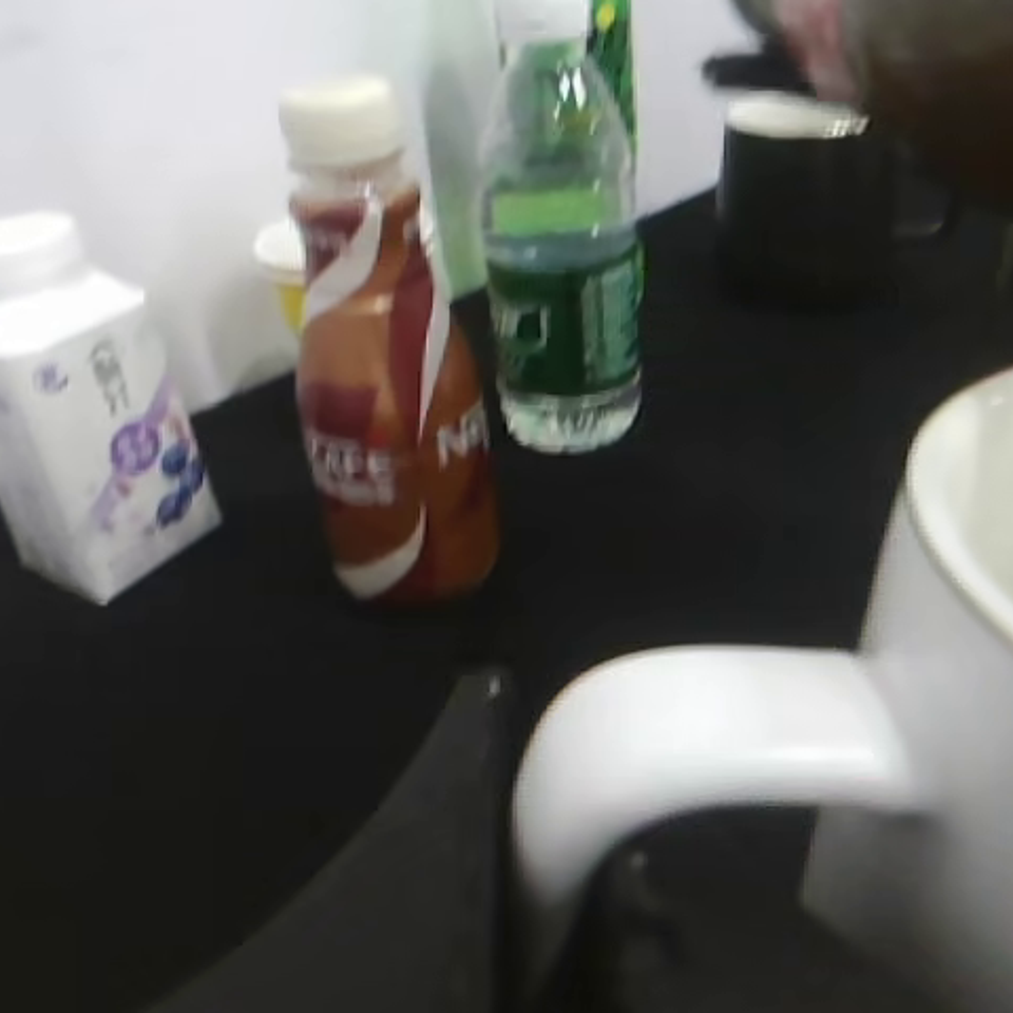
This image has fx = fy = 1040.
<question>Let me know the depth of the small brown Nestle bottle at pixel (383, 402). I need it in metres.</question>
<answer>The small brown Nestle bottle at pixel (383, 402) sits about 0.294 m away.</answer>
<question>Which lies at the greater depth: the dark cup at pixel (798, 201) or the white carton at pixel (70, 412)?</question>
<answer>Farther: the dark cup</answer>
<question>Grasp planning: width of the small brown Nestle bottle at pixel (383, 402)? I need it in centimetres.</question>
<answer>My estimate is 4.6 cm.</answer>
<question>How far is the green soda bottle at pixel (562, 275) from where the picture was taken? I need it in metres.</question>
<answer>Around 0.375 m.</answer>
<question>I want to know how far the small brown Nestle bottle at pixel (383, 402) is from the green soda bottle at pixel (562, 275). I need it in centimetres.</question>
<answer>Roughly 11.0 cm in a straight line.</answer>
